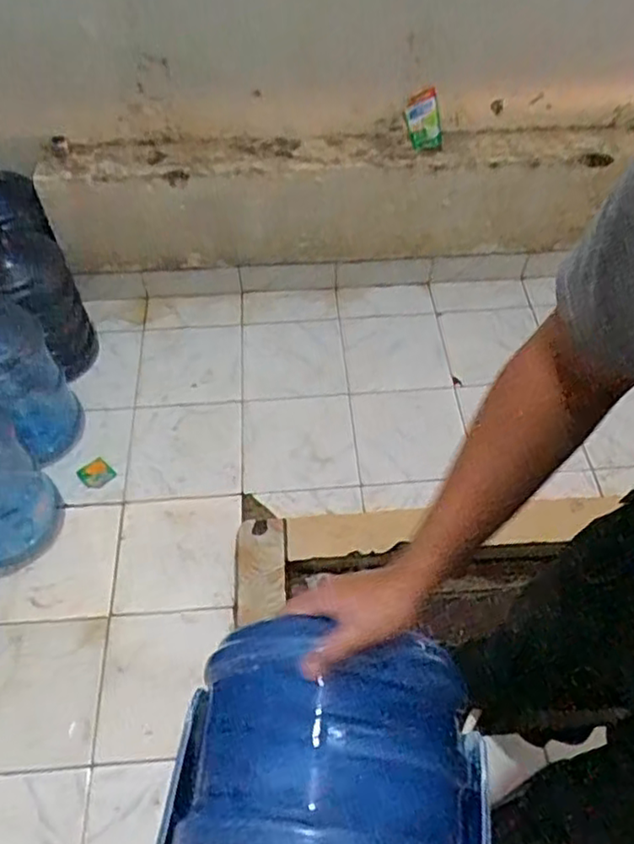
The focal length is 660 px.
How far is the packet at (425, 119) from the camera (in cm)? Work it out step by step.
Endpoints: (424, 89), (432, 151)
Real span ≈ 15.5 cm
Span in the image = √((432 - 424)² + (151 - 89)²) = 63 px
Depth = focal length · real span / span in the image = 660 · 15.5 / 63 = 162.4 cm
